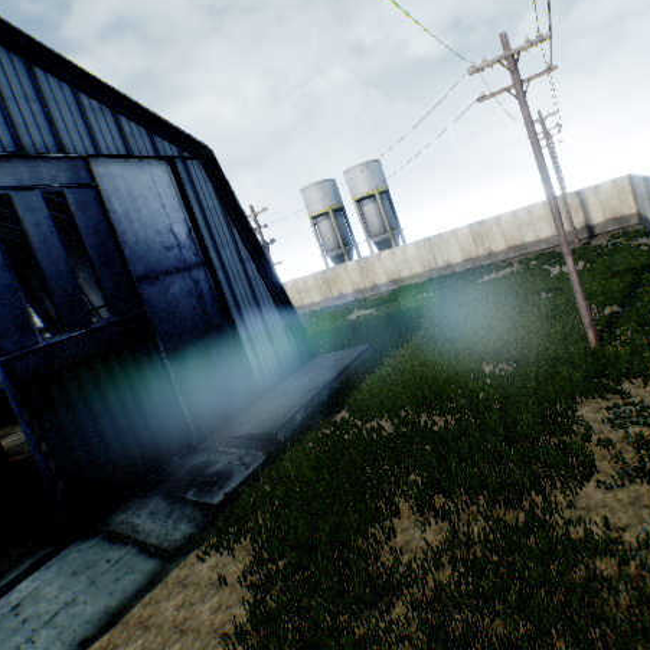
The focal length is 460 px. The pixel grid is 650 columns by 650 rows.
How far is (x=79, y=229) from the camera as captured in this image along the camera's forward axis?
49.1 ft

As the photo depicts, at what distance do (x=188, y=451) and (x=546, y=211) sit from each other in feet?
101

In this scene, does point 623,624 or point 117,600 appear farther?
point 117,600

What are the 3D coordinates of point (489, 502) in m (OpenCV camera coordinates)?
(3.17, 3.36, 8.92)

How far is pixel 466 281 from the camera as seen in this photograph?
3129 cm

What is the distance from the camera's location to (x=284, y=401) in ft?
60.6

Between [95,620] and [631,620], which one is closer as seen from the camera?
[631,620]

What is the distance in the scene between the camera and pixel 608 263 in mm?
22490

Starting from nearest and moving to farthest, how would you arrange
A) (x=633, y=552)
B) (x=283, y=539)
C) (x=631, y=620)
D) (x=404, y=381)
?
(x=631, y=620), (x=633, y=552), (x=283, y=539), (x=404, y=381)

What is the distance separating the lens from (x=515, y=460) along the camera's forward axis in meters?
9.22

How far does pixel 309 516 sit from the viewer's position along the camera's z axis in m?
10.9

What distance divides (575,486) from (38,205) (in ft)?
51.1

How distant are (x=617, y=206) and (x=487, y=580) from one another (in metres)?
33.3

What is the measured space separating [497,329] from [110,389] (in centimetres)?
1365

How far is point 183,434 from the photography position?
1683 centimetres

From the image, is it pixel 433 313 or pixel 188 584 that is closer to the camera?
pixel 188 584

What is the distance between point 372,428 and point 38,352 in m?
9.51

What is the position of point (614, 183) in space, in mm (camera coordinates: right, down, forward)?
(21198, -10302, 31114)

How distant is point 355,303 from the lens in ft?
138

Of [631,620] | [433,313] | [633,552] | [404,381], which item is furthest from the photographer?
[433,313]

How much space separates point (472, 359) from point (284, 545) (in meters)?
9.50

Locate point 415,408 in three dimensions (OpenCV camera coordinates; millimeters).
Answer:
(2905, 2586, 14625)

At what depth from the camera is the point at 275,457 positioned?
14.8m
